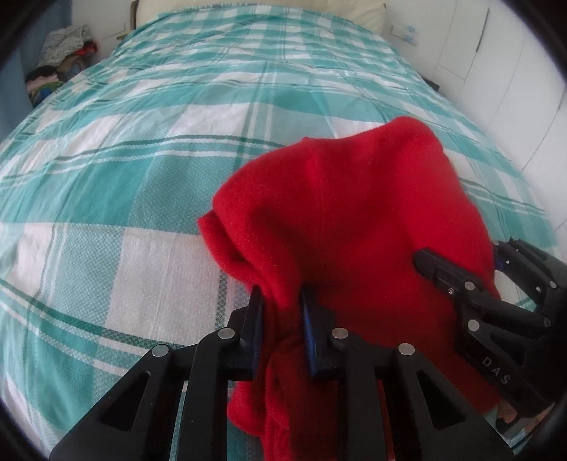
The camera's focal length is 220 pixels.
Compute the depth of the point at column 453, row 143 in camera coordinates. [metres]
Approximately 0.267 m

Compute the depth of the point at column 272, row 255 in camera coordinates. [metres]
Approximately 0.107 m

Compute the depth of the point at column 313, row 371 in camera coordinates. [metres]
Approximately 0.066 m

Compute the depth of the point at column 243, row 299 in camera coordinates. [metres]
Approximately 0.122 m

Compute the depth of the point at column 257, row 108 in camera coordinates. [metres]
Approximately 0.217 m

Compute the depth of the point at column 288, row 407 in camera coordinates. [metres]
Approximately 0.074 m

